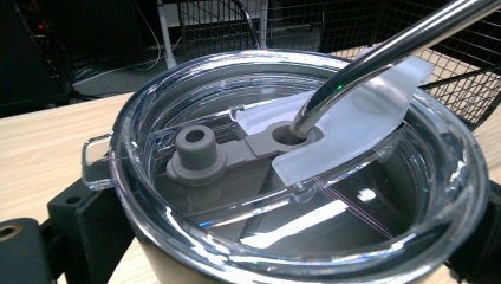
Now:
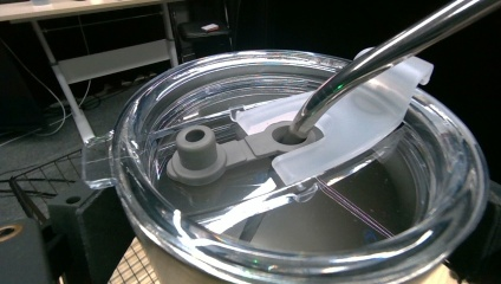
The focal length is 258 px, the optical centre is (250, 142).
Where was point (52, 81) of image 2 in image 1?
[155, 23]
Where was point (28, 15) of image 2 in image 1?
out of view
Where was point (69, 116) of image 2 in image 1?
[161, 58]
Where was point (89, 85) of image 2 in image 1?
[182, 34]
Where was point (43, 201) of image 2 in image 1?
hidden
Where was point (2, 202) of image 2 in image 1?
hidden
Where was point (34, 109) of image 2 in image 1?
[139, 43]
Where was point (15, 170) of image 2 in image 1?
[116, 93]
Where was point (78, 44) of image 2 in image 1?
out of view
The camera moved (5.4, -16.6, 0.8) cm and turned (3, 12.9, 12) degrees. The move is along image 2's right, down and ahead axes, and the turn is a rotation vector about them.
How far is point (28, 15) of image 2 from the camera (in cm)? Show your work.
Match in image 1: out of view, so can't triangulate
Depth by eye ≈ 103.6 cm
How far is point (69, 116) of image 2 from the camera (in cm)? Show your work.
Match in image 1: (161, 58)
Lens distortion: small
With the camera's turn undone = (161, 58) rotated by (-3, -12.9, -12) degrees = (75, 92)
Shift in y = 92 - 116 = -24 px
Pixels from centre = 92 - 142 = -50 px
Depth = (focal length * move down - pixels from centre * move ahead) / shift = (258 * (-16.6) - (-50) * 0.8) / (-24) = (-4282.8 - (-40)) / (-24) = -4242.8 / (-24) = 176.8 cm
